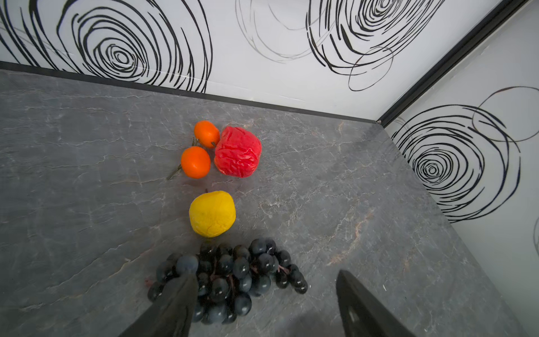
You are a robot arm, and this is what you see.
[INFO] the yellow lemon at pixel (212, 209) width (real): 5.2 cm.
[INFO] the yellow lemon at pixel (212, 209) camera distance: 21.7 cm.
